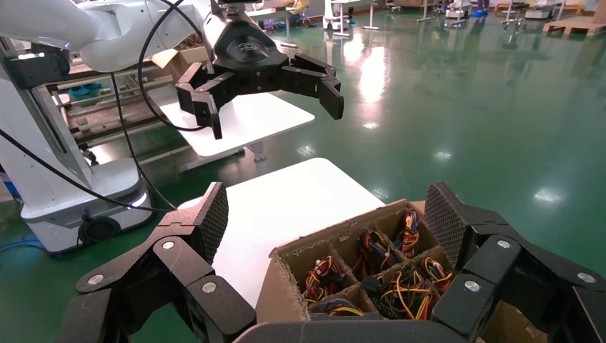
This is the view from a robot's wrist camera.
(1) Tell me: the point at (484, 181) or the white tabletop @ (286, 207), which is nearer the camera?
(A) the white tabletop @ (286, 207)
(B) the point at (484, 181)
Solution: A
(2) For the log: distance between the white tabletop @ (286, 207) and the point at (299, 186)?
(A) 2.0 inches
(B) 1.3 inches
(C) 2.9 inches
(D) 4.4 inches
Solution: D
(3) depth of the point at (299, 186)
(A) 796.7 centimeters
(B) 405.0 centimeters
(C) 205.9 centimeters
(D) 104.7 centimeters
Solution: D
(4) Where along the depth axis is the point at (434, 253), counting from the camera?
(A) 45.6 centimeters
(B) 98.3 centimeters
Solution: A
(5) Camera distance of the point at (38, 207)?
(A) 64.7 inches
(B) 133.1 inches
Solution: A
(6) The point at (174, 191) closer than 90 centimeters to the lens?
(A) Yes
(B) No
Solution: B
